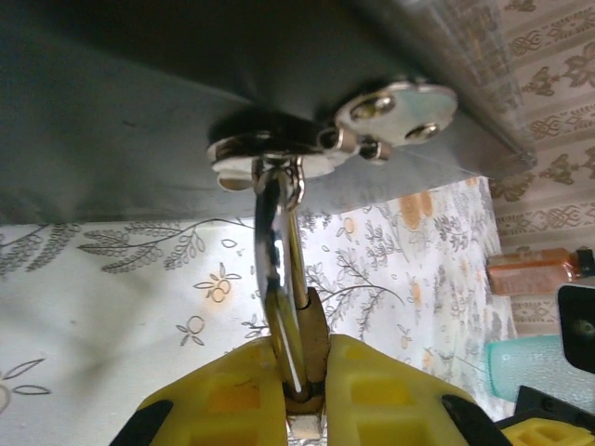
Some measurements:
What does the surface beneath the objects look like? It is a whitish surface printed with leafy sprigs and small orange flowers or fruit.
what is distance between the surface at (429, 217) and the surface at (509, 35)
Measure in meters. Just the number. 0.471
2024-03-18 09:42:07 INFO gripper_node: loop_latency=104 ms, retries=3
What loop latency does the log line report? The log line reports a loop latency of 104 ms.
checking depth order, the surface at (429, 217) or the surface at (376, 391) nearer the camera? surface at (376, 391)
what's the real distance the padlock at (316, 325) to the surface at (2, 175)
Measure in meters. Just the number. 0.068
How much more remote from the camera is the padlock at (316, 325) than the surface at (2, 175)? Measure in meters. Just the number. 0.023
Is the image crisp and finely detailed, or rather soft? The image is rather soft, with blurry detail in places.
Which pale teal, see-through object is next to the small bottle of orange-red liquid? A pale teal, cup-like container is next to the bottle.
